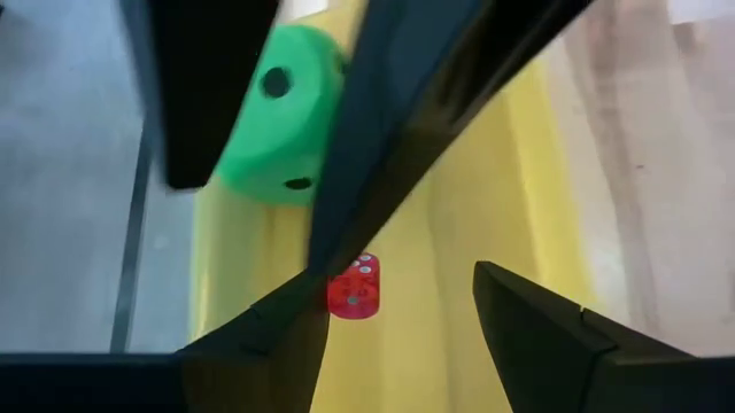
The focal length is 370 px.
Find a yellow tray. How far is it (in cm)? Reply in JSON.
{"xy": [486, 210], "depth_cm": 22.3}
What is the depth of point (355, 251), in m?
0.074
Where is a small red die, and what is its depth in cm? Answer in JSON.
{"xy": [353, 288], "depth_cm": 10.1}
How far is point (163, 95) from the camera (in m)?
0.080
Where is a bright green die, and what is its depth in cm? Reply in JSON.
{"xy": [269, 166], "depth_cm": 19.1}
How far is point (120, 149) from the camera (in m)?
1.576
